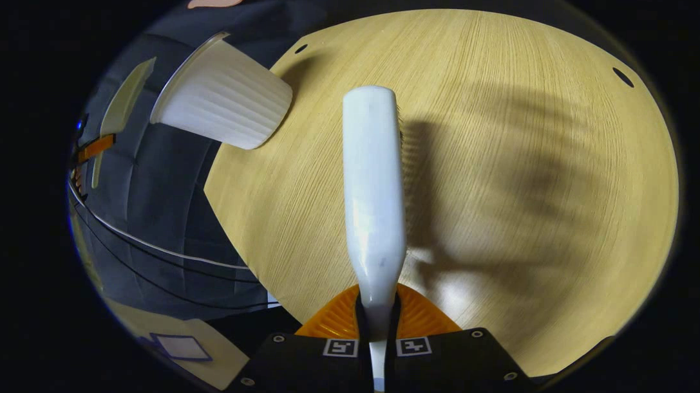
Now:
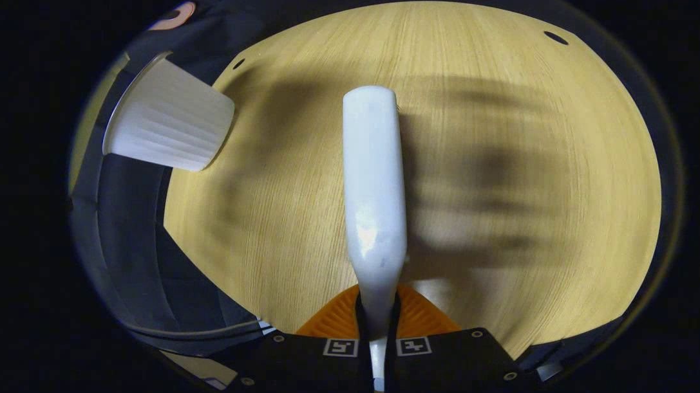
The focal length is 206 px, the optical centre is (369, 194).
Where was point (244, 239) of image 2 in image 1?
[282, 222]
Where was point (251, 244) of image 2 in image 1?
[287, 228]
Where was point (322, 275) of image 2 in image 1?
[347, 271]
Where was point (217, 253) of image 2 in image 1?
[253, 230]
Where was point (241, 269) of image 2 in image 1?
[272, 249]
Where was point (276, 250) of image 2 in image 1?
[310, 239]
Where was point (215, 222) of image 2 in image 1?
[256, 201]
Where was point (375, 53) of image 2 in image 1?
[441, 57]
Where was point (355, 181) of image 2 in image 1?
moved
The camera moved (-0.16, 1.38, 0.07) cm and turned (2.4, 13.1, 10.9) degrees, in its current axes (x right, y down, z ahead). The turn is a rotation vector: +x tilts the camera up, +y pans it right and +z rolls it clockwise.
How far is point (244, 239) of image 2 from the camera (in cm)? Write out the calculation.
In image 1: (282, 222)
Lens distortion: too large to triangulate
Depth by eye ≈ 20.7 cm
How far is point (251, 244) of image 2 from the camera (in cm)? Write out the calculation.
In image 1: (287, 228)
Lens distortion: too large to triangulate
Depth by eye ≈ 20.3 cm
